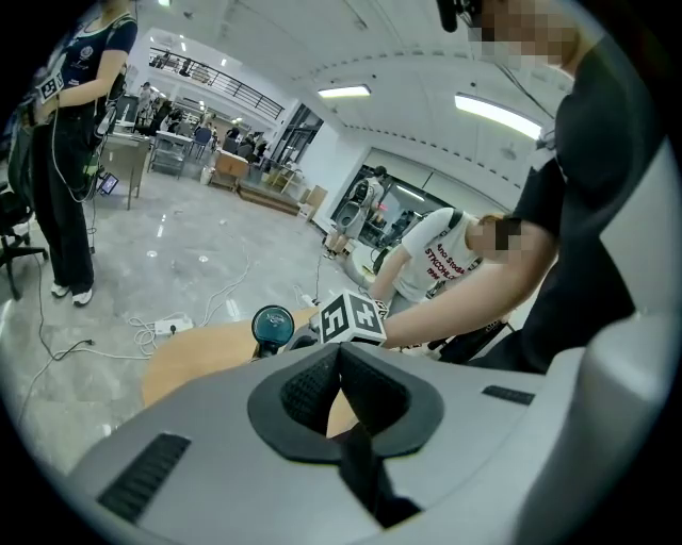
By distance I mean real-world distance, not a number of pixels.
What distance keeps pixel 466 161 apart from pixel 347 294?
357.7 cm

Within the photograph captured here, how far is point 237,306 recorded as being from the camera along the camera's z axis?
108.5 cm

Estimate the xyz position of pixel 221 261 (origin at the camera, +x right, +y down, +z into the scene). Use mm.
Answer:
(-1134, -75, 1335)

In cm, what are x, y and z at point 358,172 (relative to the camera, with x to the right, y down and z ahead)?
(46.9, -242.3, 367.1)

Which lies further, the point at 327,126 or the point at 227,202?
the point at 327,126

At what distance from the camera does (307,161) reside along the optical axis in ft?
14.275

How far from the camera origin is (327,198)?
4.000m

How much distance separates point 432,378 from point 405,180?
3787 mm

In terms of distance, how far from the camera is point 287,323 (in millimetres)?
327

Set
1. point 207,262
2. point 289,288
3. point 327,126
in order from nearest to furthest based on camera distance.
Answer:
point 207,262 → point 289,288 → point 327,126

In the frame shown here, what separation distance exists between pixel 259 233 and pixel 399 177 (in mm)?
3011

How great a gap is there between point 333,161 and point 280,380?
4823 millimetres

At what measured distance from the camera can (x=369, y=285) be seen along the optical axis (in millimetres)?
2630

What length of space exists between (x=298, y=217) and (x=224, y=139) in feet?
8.967

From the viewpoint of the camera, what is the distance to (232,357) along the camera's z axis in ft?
1.345

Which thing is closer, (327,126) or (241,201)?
(241,201)

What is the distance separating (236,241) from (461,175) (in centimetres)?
374.3

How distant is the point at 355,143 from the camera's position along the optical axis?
3.466 metres

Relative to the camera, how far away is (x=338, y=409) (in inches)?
16.48

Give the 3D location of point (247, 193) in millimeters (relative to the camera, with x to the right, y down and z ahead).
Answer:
(-1866, -1546, 2826)

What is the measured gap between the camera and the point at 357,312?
196 mm

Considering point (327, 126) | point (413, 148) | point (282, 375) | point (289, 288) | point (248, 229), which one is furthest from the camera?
point (327, 126)

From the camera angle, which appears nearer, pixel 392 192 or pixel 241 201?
pixel 241 201
